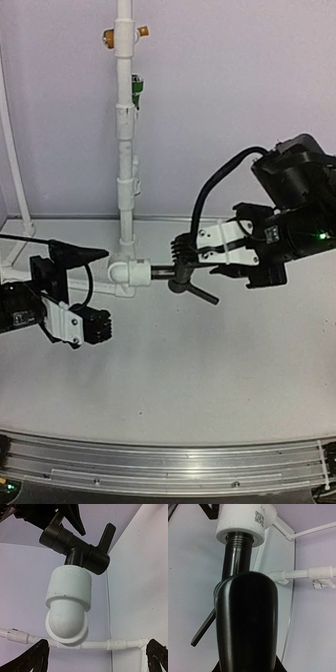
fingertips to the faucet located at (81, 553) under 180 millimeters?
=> Yes
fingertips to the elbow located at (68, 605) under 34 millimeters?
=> No
